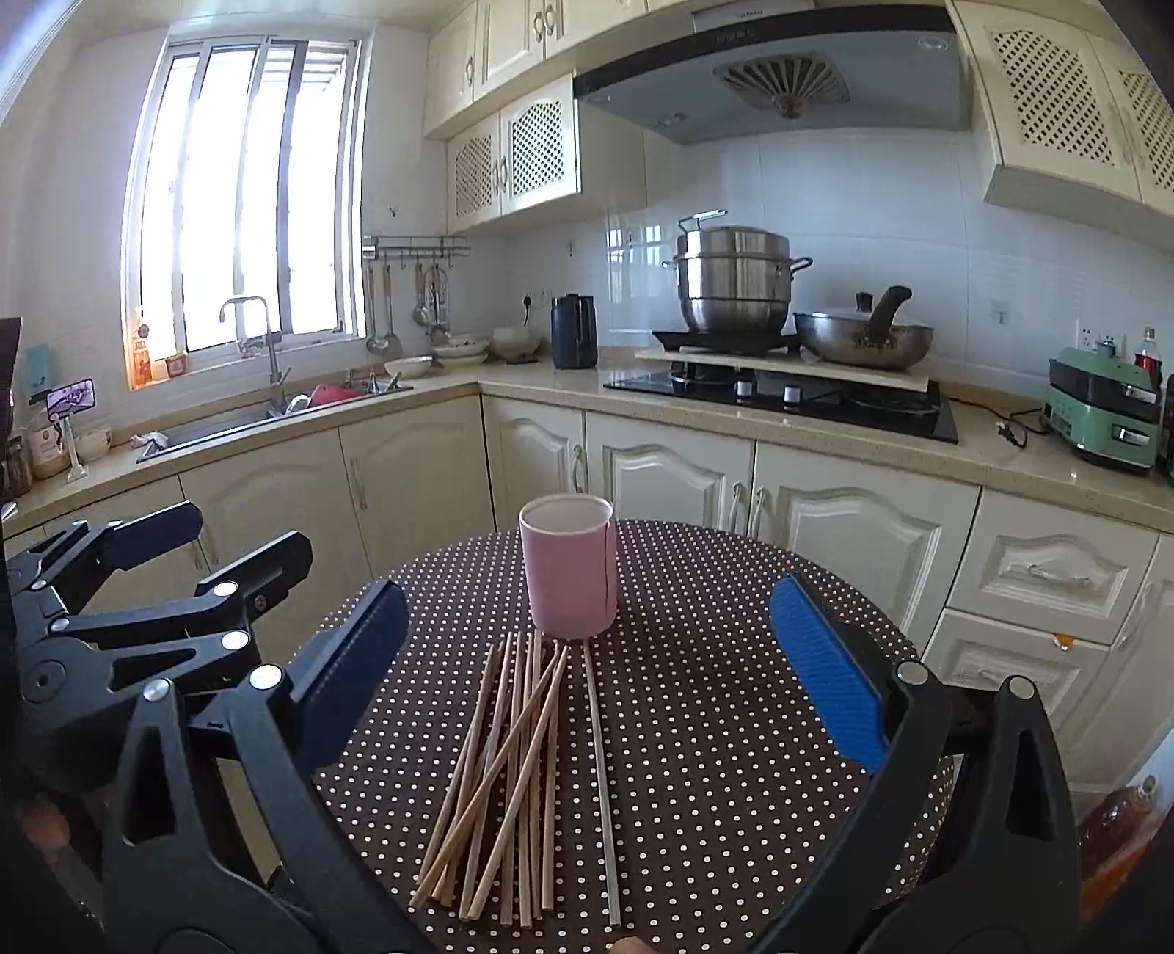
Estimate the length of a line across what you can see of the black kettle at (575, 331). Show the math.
Physical size ≈ 14.3 cm
Opposite edges: (550, 332), (596, 331)
Size in the image = √((596 - 550)² + (332 - 331)²) = 46 px
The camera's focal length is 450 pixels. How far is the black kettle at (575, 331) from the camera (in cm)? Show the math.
Distance from the camera = focal length · physical size / size in the image = 450 · 14.3 / 46 = 139.9 cm
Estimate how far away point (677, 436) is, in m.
0.86
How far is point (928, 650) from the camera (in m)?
0.58
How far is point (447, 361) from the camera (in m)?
1.64
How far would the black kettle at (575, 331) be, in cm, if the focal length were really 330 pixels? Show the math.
Distance from the camera = focal length · physical size / size in the image = 330 · 14.3 / 46 = 102.6 cm
